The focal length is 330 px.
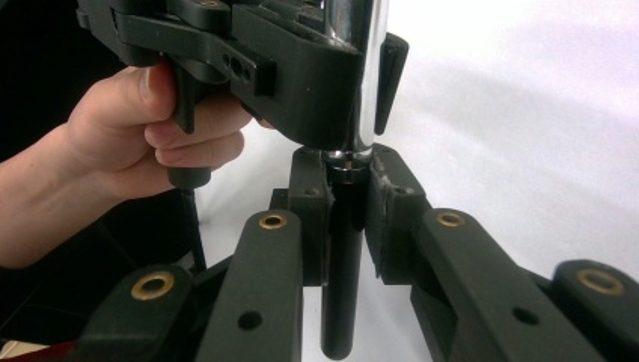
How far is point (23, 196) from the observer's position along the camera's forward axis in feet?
0.629

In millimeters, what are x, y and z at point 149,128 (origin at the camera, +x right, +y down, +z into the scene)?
(-78, -24, 150)

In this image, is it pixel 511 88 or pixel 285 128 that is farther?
pixel 511 88

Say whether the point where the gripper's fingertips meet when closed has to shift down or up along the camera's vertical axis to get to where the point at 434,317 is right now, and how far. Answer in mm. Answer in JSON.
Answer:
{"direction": "down", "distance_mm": 22}

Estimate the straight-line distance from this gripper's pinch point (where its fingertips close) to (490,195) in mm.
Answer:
82

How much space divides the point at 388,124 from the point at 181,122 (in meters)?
0.139

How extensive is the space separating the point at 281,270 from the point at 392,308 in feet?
0.365

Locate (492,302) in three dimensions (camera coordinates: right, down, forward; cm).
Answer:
(2.7, 1.9, 5.0)

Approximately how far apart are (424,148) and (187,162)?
13.3cm

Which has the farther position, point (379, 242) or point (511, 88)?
point (511, 88)

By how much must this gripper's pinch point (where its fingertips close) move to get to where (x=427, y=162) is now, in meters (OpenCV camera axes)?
(0.053, -0.017, 0.074)

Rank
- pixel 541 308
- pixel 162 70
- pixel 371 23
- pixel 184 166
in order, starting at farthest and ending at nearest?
pixel 184 166
pixel 162 70
pixel 371 23
pixel 541 308

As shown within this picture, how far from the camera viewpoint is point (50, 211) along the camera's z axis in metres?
0.197

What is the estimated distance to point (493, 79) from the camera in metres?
0.189

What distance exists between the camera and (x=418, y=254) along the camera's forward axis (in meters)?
0.076

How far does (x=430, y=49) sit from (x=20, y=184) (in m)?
0.280

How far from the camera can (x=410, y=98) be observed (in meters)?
0.225

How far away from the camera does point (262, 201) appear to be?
0.266 m

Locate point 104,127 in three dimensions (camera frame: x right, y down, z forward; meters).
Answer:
(-0.100, -0.025, 0.152)

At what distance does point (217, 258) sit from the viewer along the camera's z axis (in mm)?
260

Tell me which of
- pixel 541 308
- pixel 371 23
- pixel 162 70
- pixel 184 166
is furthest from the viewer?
pixel 184 166

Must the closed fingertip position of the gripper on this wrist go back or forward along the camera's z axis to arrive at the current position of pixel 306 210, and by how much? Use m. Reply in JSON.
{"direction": "back", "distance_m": 0.035}

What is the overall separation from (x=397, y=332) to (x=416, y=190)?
0.093m

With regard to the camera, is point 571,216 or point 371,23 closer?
point 371,23

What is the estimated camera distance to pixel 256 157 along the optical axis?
1.032 feet

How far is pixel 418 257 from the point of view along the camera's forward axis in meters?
0.076

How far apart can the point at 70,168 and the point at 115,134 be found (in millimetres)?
45
